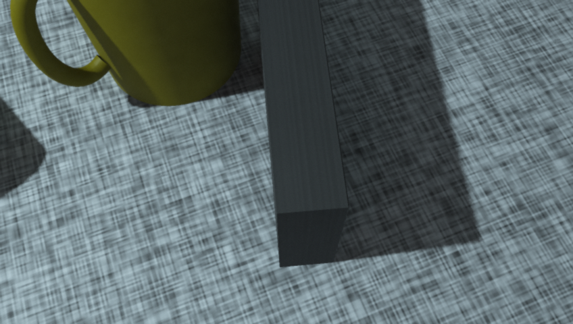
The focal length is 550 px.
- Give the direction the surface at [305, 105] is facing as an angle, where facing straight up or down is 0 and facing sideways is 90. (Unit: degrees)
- 0 degrees
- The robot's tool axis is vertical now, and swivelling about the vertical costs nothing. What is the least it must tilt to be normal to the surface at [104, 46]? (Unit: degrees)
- 88 degrees
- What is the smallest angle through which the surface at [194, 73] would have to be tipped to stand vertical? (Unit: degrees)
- 2 degrees
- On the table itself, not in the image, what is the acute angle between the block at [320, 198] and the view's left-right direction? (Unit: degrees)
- 85 degrees
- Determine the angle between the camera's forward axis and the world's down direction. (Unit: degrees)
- 25 degrees
